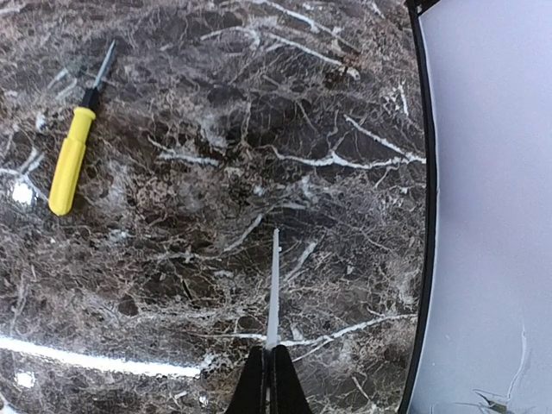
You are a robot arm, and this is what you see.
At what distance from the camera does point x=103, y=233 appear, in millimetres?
About 201 millimetres from the camera.
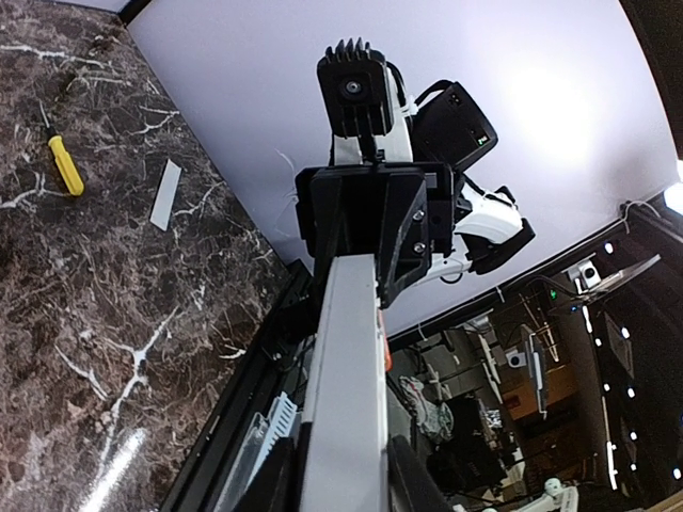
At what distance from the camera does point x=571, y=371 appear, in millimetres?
About 4419 millimetres from the camera.
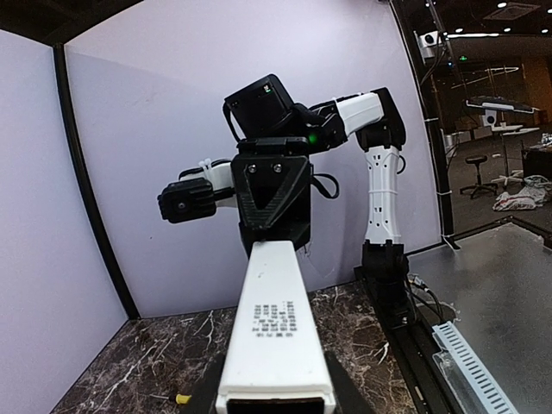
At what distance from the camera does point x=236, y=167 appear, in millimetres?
About 239 millimetres from the camera.
